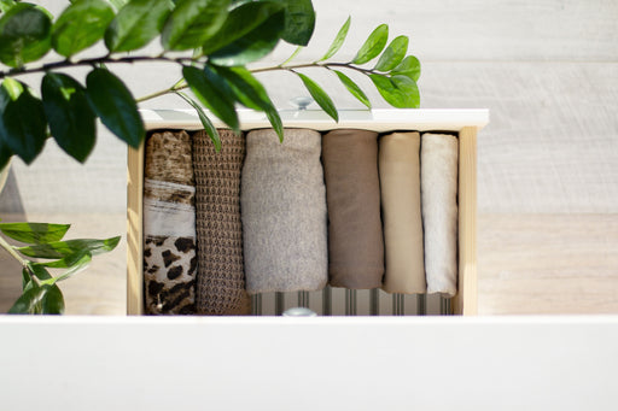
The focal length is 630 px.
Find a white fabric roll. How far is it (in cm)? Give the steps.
Position in the image: (439, 211)
Edge pixels: (438, 134), (442, 294)
Size in pixels = sqrt((442 - 438)^2 + (294 - 134)^2) = 160 px
True size ≈ 20.2 cm
Distance = focal length * true size / size in pixels = 630 * 20.2 / 160 = 79.5 cm
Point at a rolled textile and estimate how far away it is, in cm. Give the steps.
Position in the image: (220, 224)
Edge pixels: (220, 130), (222, 313)
Size in pixels = sqrt((222 - 220)^2 + (313 - 130)^2) = 183 px
True size ≈ 22.7 cm
Distance = focal length * true size / size in pixels = 630 * 22.7 / 183 = 78.1 cm
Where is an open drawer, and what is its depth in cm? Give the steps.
Position in the image: (326, 124)
Edge pixels: (130, 186), (474, 171)
Size in pixels = sqrt((474 - 130)^2 + (186 - 171)^2) = 344 px
True size ≈ 41.1 cm
Distance = focal length * true size / size in pixels = 630 * 41.1 / 344 = 75.3 cm
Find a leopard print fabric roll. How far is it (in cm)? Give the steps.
Position in the image: (168, 225)
Edge pixels: (168, 131), (170, 312)
Size in pixels = sqrt((170 - 168)^2 + (312 - 131)^2) = 181 px
True size ≈ 22.0 cm
Distance = focal length * true size / size in pixels = 630 * 22.0 / 181 = 76.6 cm
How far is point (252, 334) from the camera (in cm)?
36.6
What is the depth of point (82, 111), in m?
0.359
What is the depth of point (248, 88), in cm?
35.4
